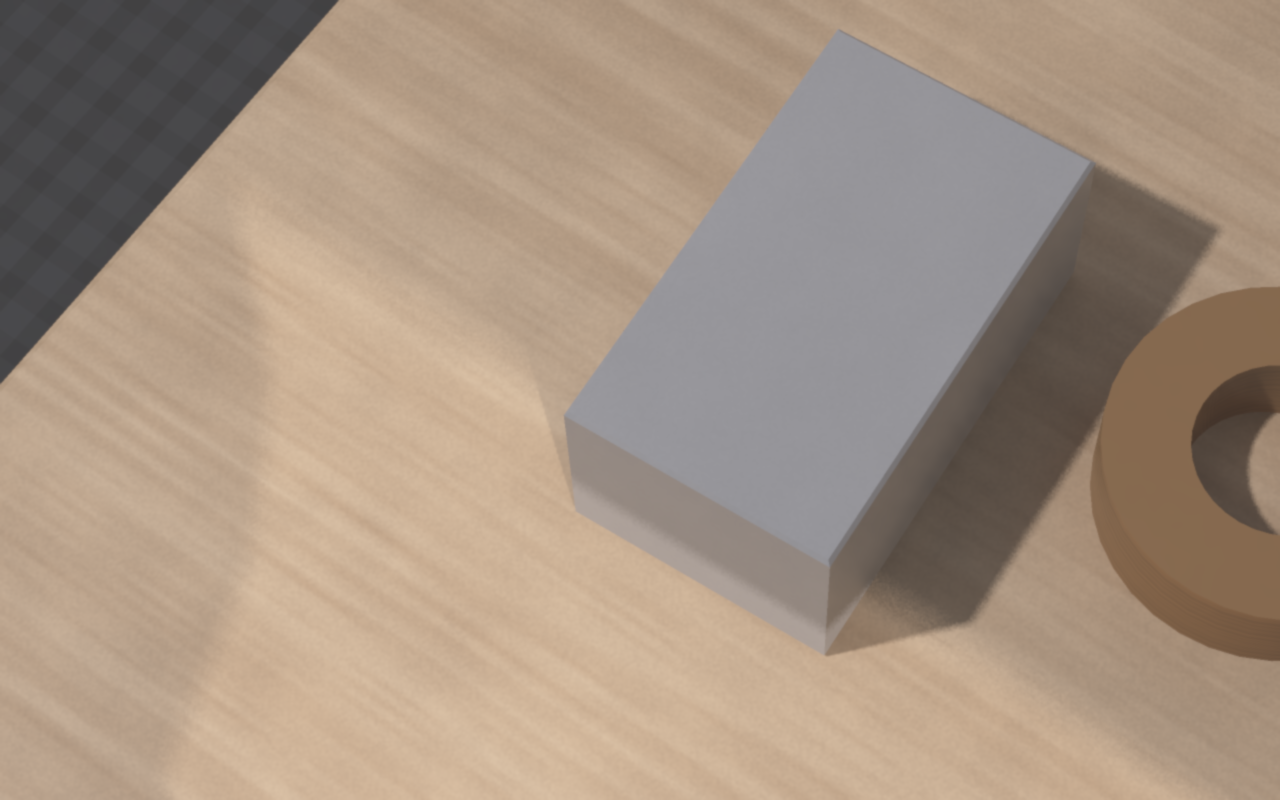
- camera-to-block near x=827, y=338 distance: 0.52 m
- true distance the surface at x=1111, y=455 to the block near x=827, y=338: 0.05 m
- the surface at x=1111, y=455 distance from viewpoint: 0.53 m
- depth of the surface at x=361, y=668: 0.54 m
- the surface at x=1153, y=480 observed depth: 0.53 m
- distance camera to the surface at x=672, y=351: 0.52 m
